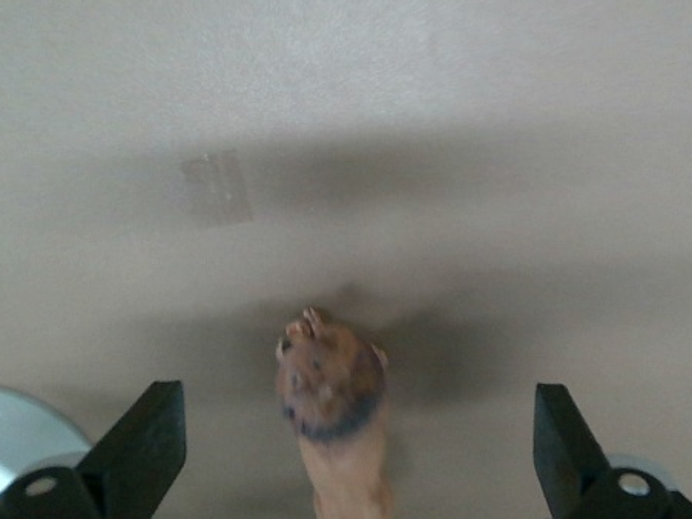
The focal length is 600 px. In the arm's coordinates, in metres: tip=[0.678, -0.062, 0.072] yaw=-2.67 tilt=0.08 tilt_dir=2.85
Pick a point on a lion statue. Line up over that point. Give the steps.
Lion statue: pixel (336, 404)
Where the gripper would land: (362, 297)
Gap right in the picture ≈ -0.010 m
Gap up in the picture ≈ -0.022 m
Picture right, in the arm's axes = (cos(yaw), sin(yaw)) = (cos(-2.67), sin(-2.67)) = (-0.891, -0.454)
Picture up, in the arm's axes = (-sin(yaw), cos(yaw)) = (0.454, -0.891)
Move = gap right · picture right + gap up · picture up = -0.010 · (-0.891, -0.454) + (-0.022) · (0.454, -0.891) = (-0.001, 0.024) m
New position = tip + move = (0.678, -0.062) + (-0.001, 0.024) = (0.677, -0.038) m
Length of the move = √((-0.001)² + 0.024²) = 0.024 m
Lined up before the move (within 0.02 m)? 0.024 ≥ 0.02, so no
